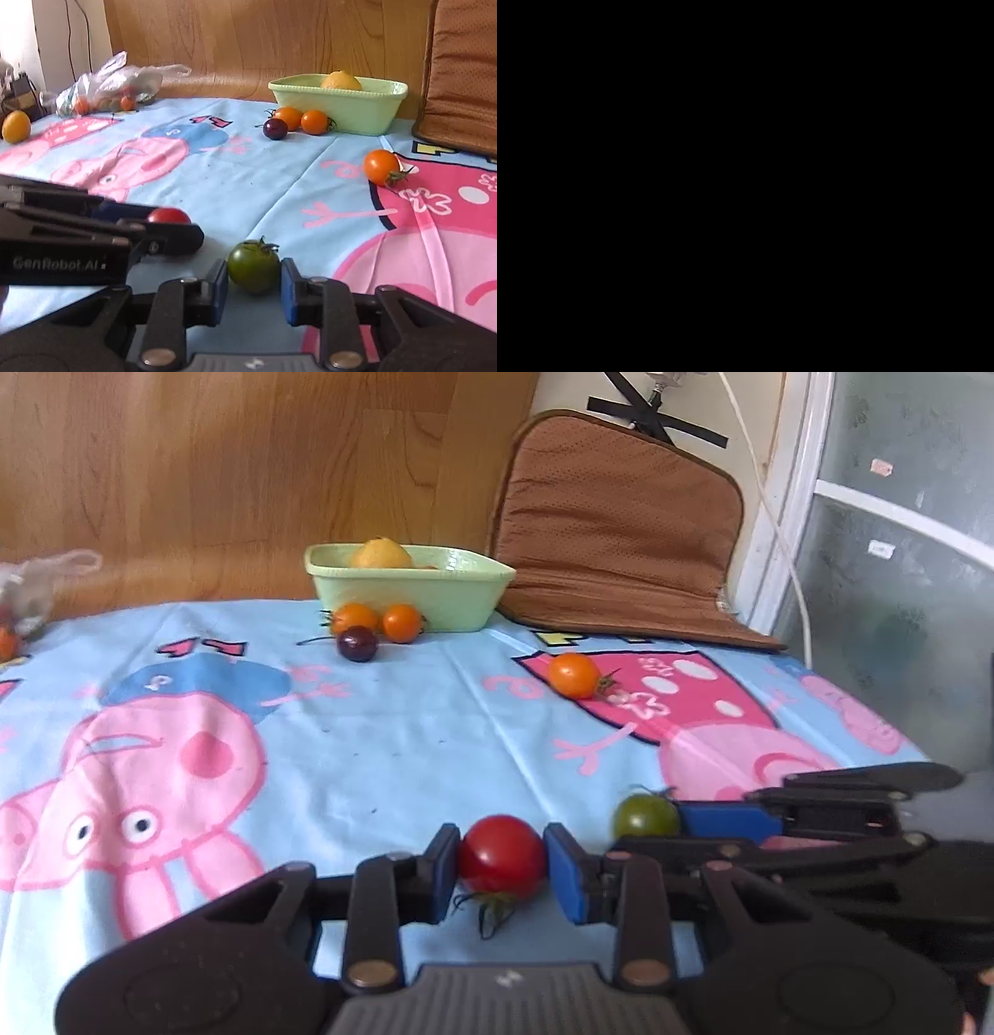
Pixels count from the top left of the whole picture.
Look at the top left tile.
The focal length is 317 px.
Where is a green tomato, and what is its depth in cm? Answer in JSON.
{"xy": [253, 265], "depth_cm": 13.3}
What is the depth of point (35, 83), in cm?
73.3
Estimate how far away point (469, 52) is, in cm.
34.0
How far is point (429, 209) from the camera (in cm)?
20.4
